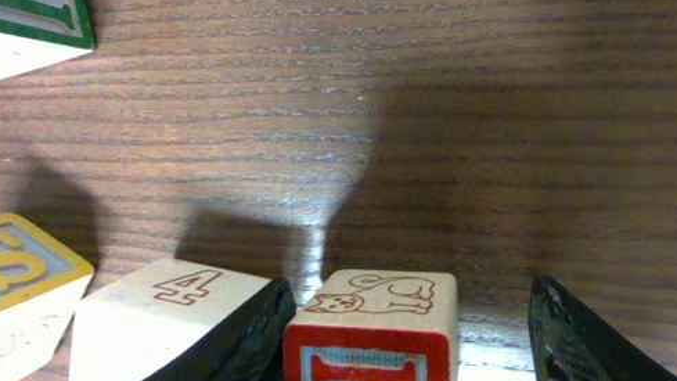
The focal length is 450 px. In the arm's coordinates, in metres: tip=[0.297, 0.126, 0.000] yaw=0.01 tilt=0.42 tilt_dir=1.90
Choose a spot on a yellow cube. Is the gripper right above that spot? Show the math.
Yellow cube: at (28, 276)
Where the gripper would land: (403, 316)
Error right in the picture ≈ -0.090 m
Error up in the picture ≈ 0.005 m
Picture right, in the arm's axes = (cos(yaw), sin(yaw)) = (cos(0.01), sin(0.01)) = (1.000, 0.010)
Picture up, in the arm's axes = (-sin(yaw), cos(yaw)) = (-0.010, 1.000)
Move = error right × picture right + error up × picture up = -0.090 × (1.000, 0.010) + 0.005 × (-0.010, 1.000) = (-0.090, 0.004) m
Target = tip + move = (0.297, 0.126) + (-0.090, 0.004) = (0.207, 0.130) m
Distance to move = √((-0.090)² + 0.004²) = 0.090 m
Lined up (within 0.02 m)? 0.090 ≥ 0.02, so no
